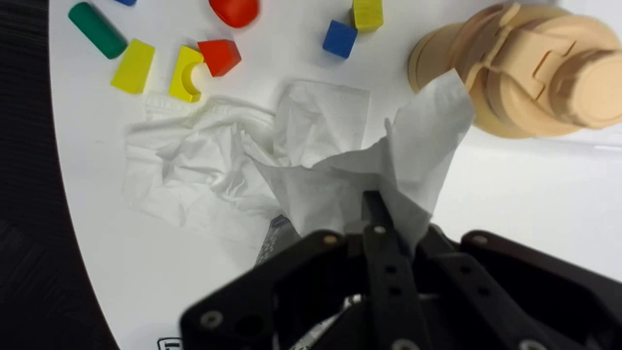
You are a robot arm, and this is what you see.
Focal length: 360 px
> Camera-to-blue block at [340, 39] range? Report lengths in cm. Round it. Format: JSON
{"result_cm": 38}
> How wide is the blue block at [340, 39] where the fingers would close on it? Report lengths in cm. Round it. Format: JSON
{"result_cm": 3}
